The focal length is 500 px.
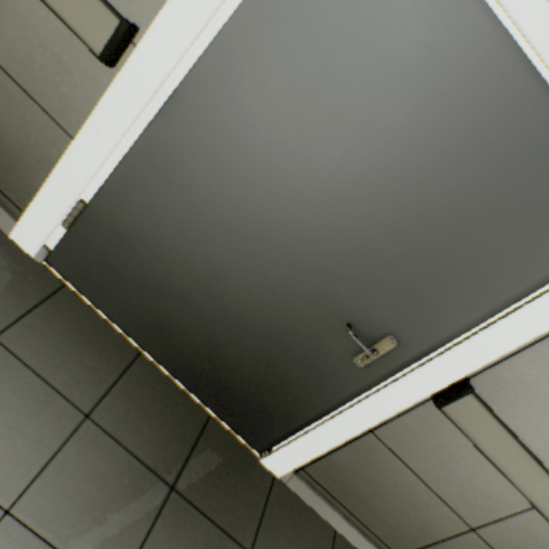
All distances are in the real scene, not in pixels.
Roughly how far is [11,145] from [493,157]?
78.0 inches

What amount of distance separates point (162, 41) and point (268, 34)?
396 millimetres

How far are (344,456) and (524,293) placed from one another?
123cm

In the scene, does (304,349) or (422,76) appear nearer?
(422,76)

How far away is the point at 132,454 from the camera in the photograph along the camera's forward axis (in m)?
2.16

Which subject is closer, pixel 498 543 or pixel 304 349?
pixel 304 349

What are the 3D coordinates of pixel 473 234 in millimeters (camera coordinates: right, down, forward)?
(750, -147, 1883)

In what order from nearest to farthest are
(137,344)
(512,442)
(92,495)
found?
(92,495)
(512,442)
(137,344)

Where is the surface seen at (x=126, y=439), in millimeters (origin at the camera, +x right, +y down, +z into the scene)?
(-661, 743, 2189)

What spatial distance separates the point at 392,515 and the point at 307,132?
2.06 m

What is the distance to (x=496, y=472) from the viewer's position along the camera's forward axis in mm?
2350

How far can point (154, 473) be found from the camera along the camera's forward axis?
218cm

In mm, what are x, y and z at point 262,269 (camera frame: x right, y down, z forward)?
(-53, -14, 2168)

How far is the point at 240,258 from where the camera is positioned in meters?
2.17

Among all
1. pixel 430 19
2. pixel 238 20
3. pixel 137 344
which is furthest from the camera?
pixel 137 344

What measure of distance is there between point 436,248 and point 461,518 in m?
1.55

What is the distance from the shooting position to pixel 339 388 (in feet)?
7.67

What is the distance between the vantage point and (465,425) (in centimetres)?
222

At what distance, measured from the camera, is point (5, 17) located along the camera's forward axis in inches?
78.5

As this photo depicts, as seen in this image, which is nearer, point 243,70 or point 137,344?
point 243,70

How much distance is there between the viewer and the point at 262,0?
173 centimetres

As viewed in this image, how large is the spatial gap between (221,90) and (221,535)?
1912 millimetres

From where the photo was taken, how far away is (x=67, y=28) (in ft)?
6.41
